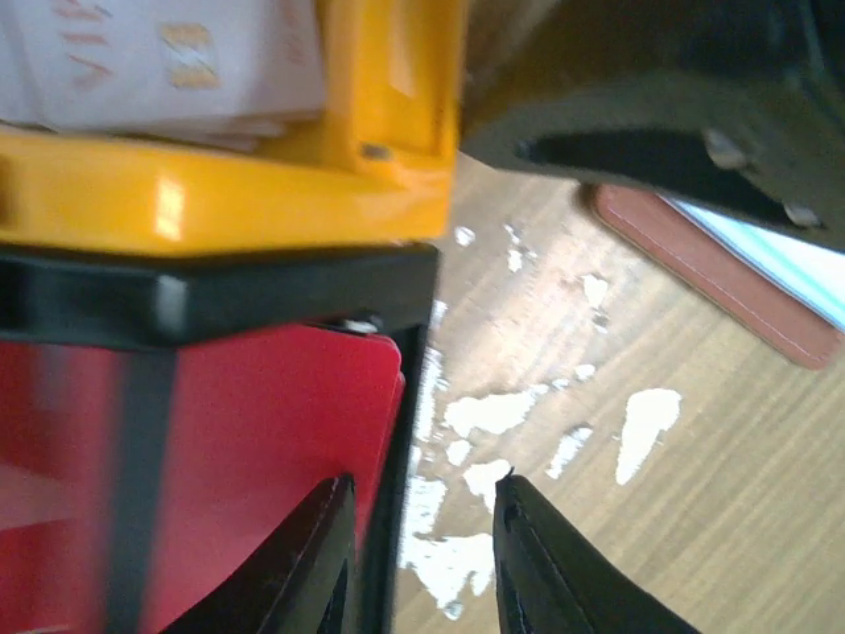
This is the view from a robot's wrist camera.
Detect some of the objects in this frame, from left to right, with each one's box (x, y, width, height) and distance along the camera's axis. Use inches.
1. yellow plastic tray: [0, 0, 466, 258], 3.2 in
2. black plastic object: [0, 246, 438, 104], 2.0 in
3. white paper box: [11, 0, 314, 133], 3.8 in
4. black plastic object: [462, 0, 383, 250], 1.7 in
5. brown phone case: [594, 185, 248, 185], 6.4 in

